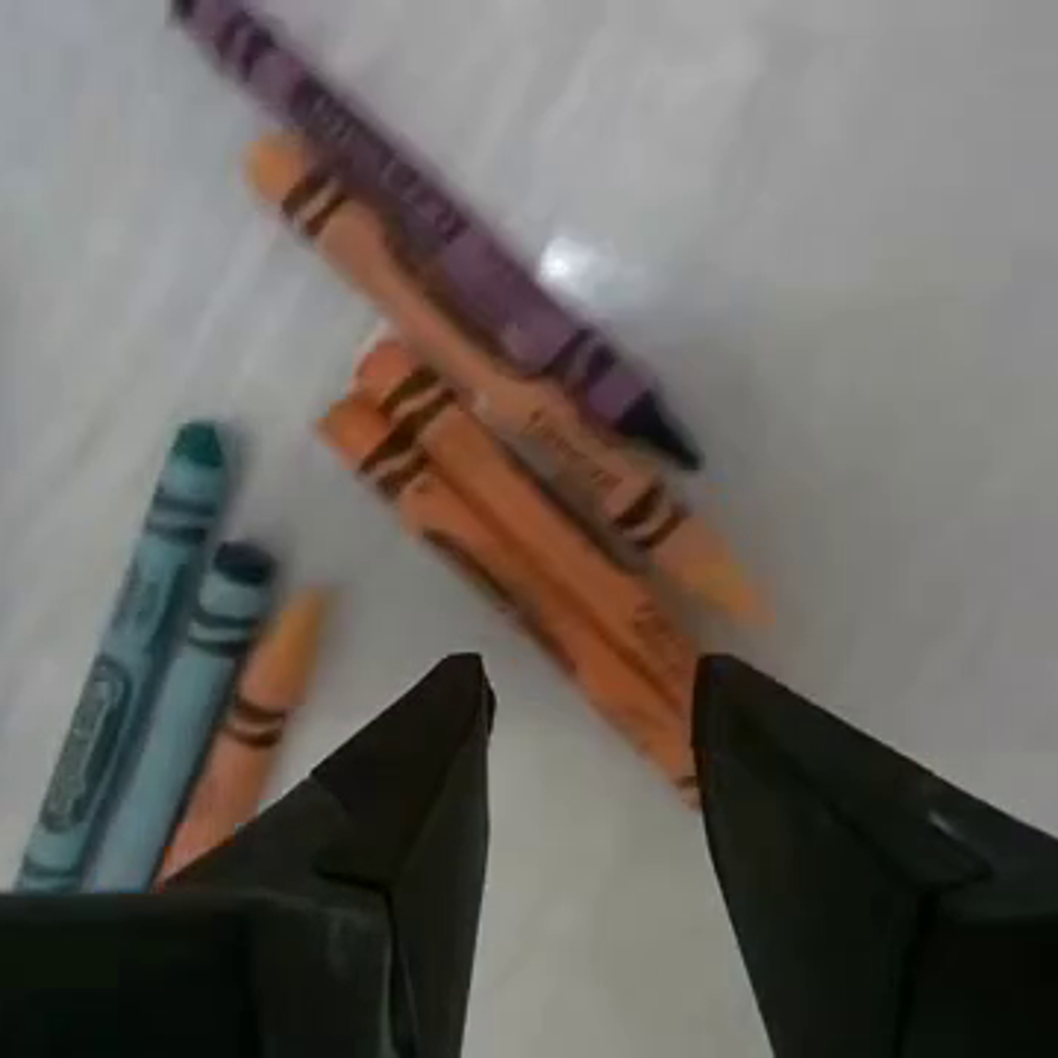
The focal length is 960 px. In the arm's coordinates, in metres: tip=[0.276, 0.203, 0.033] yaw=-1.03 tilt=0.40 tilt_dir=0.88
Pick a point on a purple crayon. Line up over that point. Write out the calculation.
Purple crayon: at (556, 348)
Where the gripper would land: (595, 690)
Offset right in the image ≈ -0.005 m
Offset up in the image ≈ 0.043 m
Image right, in the arm's axes = (cos(yaw), sin(yaw)) = (cos(-1.03), sin(-1.03)) = (0.515, -0.857)
Image up, in the arm's axes = (-sin(yaw), cos(yaw)) = (0.857, 0.515)
Move = offset right · image right + offset up · image up = -0.005 · (0.515, -0.857) + 0.043 · (0.857, 0.515) = (0.034, 0.026) m
Target = tip + move = (0.276, 0.203) + (0.034, 0.026) = (0.310, 0.229) m
Distance to move = √(0.034² + 0.026²) = 0.043 m
Lined up before the move (within 0.02 m)? 0.043 ≥ 0.02, so no
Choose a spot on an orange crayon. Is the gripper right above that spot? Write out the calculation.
Orange crayon: at (601, 474)
Where the gripper would land: (595, 690)
Offset right in the image ≈ 0.001 m
Offset up in the image ≈ 0.026 m
Image right, in the arm's axes = (cos(yaw), sin(yaw)) = (cos(-1.03), sin(-1.03)) = (0.515, -0.857)
Image up, in the arm's axes = (-sin(yaw), cos(yaw)) = (0.857, 0.515)
Move = offset right · image right + offset up · image up = 0.001 · (0.515, -0.857) + 0.026 · (0.857, 0.515) = (0.023, 0.013) m
Target = tip + move = (0.276, 0.203) + (0.023, 0.013) = (0.299, 0.216) m
Distance to move = √(0.023² + 0.013²) = 0.026 m
Lined up (within 0.02 m)? 0.026 ≥ 0.02, so no
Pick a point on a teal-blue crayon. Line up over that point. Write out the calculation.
Teal-blue crayon: at (236, 586)
Where the gripper would land: (595, 690)
Offset right in the image ≈ -0.049 m
Offset up in the image ≈ 0.013 m
Image right, in the arm's axes = (cos(yaw), sin(yaw)) = (cos(-1.03), sin(-1.03)) = (0.515, -0.857)
Image up, in the arm's axes = (-sin(yaw), cos(yaw)) = (0.857, 0.515)
Move = offset right · image right + offset up · image up = -0.049 · (0.515, -0.857) + 0.013 · (0.857, 0.515) = (-0.014, 0.049) m
Target = tip + move = (0.276, 0.203) + (-0.014, 0.049) = (0.262, 0.252) m
Distance to move = √((-0.014)² + 0.049²) = 0.051 m
Lined up before the move (within 0.02 m)? 0.051 ≥ 0.02, so no
